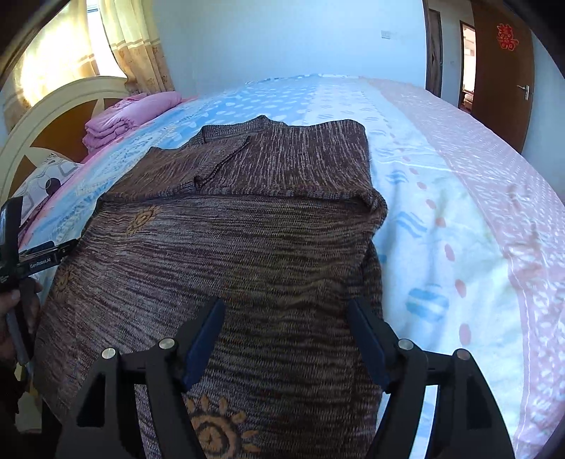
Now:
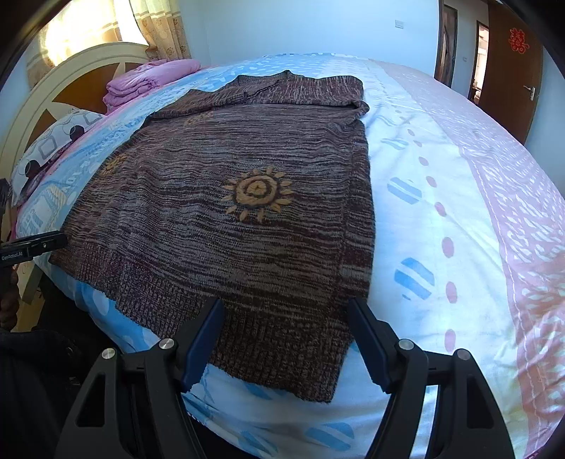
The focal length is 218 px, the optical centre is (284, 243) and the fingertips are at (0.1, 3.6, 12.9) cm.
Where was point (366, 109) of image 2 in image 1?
[382, 215]
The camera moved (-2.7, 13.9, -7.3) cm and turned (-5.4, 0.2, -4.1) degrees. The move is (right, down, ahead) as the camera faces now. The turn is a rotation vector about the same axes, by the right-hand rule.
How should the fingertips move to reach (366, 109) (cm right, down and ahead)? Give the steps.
Same point in image 1: (382, 215)
Lens distortion: too large to triangulate
Depth ≈ 23.0 cm
Right of the camera ≈ 10.6 cm
Down from the camera ≈ -17.4 cm
Offset = (right, down, depth) - fingertips = (10.6, -17.4, 23.0) - (0.1, 3.6, 12.9) = (10.5, -21.0, 10.1) cm
Between the fingers? no
